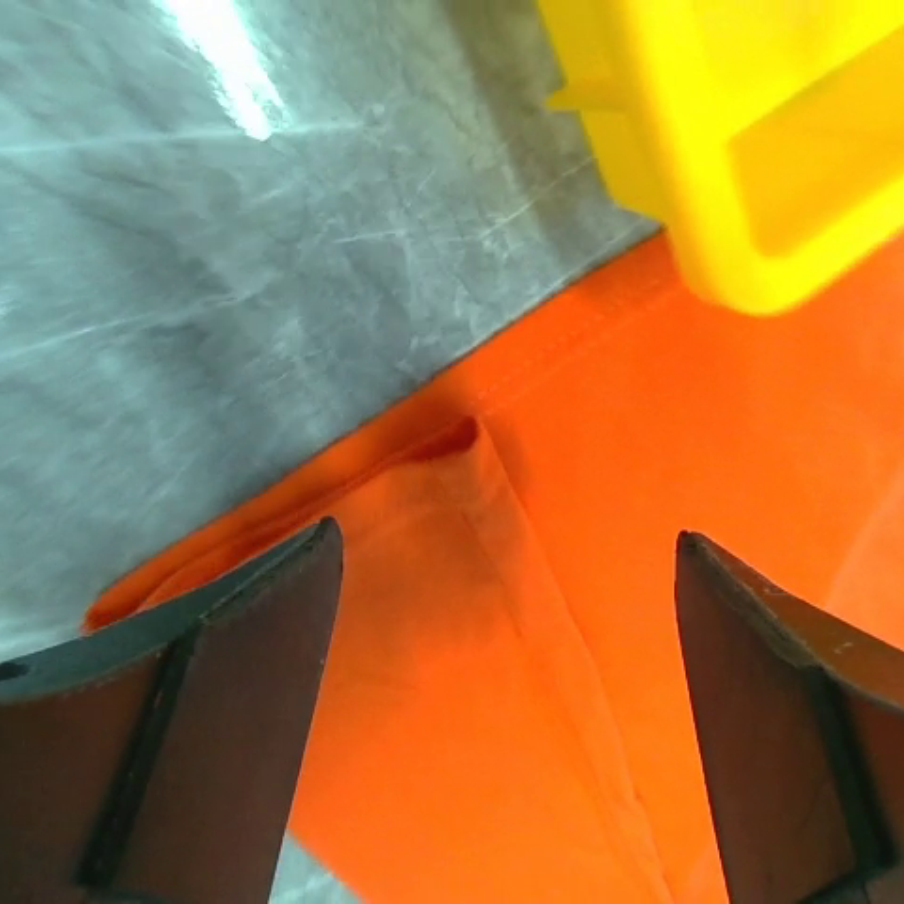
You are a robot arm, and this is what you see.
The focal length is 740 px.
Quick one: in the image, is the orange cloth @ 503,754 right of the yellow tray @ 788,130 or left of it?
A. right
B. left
B
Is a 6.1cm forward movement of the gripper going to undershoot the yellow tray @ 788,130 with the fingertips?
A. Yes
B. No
A
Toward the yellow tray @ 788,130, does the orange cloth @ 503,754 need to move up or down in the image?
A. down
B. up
B
